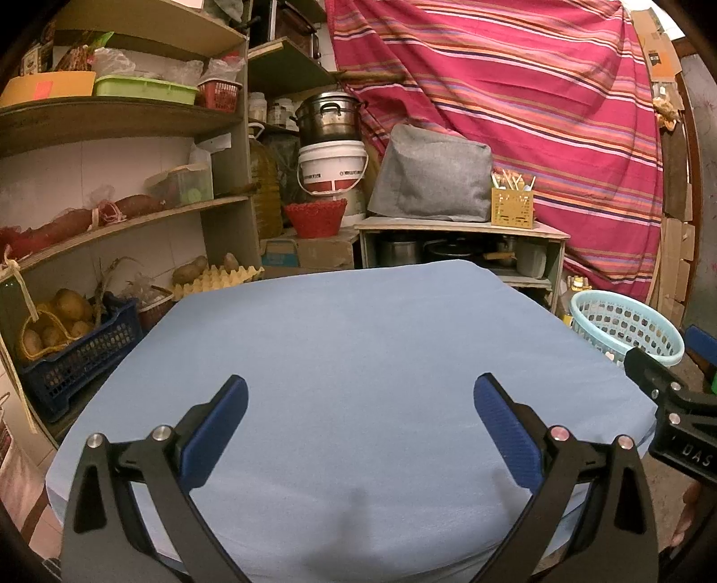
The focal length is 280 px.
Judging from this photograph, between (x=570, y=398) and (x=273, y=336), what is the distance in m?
0.39

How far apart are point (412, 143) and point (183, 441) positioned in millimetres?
1065

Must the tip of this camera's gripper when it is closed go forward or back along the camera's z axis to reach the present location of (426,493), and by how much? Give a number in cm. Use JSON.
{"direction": "forward", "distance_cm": 2.9}

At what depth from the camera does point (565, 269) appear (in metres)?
1.13

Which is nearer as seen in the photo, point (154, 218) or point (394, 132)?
point (154, 218)

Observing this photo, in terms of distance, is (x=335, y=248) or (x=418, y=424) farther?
(x=335, y=248)

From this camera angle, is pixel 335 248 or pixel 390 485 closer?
pixel 390 485

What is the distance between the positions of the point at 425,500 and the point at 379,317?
0.971 feet

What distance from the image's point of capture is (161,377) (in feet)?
0.97

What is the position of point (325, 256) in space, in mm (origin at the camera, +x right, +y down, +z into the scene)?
(-108, -121, 876)

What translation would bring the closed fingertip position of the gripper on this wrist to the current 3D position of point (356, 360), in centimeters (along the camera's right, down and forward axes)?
(-0.2, 4.5, 19.6)

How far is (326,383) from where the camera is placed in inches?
11.46

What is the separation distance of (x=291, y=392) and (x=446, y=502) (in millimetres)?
193

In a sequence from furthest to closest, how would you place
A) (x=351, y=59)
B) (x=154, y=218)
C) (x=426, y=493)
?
(x=351, y=59), (x=154, y=218), (x=426, y=493)

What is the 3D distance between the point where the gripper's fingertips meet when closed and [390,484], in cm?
11.7

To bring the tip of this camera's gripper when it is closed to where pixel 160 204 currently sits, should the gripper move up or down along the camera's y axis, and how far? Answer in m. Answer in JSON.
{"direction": "up", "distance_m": 0.265}

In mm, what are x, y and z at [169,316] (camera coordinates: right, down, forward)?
(-401, 46, 483)

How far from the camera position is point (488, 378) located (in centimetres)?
9.3

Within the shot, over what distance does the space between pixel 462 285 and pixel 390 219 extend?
1.885 feet

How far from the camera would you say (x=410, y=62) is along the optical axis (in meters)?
0.93

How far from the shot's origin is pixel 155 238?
2.374 ft

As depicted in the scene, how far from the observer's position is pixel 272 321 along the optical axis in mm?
438

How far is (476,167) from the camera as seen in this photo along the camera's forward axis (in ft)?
2.72

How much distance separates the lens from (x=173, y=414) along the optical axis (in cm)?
23.6

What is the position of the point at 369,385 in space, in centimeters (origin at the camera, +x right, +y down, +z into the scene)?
(1.1, 9.7, 28.4)

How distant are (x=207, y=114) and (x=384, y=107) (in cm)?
82.5

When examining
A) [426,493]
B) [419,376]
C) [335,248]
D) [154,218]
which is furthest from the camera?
[335,248]
